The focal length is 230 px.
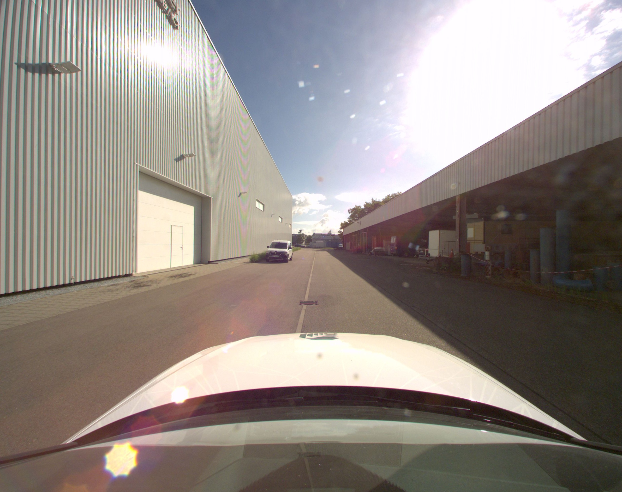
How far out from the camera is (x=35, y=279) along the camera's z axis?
19.4 ft

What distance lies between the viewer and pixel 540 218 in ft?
41.7

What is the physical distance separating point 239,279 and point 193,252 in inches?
269

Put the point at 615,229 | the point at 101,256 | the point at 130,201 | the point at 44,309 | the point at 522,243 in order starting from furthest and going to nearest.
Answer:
the point at 615,229 > the point at 522,243 > the point at 130,201 > the point at 101,256 > the point at 44,309

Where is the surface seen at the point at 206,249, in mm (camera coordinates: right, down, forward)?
(-7327, 288, 15584)

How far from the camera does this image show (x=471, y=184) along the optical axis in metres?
10.7

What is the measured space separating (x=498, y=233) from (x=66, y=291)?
18.1 metres

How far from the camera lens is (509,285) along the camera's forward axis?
7.69 meters

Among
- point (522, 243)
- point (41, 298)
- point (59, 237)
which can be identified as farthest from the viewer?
point (522, 243)

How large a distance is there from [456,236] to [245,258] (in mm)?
17016

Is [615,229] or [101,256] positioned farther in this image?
[615,229]

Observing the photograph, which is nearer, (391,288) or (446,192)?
(391,288)

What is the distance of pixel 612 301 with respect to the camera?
218 inches

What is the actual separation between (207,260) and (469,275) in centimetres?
1497

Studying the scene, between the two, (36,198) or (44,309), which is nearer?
(44,309)

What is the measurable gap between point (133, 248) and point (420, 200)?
1636cm

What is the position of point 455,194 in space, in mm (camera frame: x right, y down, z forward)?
(7262, -2569, 12055)

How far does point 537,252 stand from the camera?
8.00 meters

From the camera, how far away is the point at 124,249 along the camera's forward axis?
865cm

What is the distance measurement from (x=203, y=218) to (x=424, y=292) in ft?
46.3

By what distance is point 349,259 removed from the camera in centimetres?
2209

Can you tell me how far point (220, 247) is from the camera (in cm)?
1712

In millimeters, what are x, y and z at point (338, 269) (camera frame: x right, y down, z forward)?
(1441, 1479, 14214)
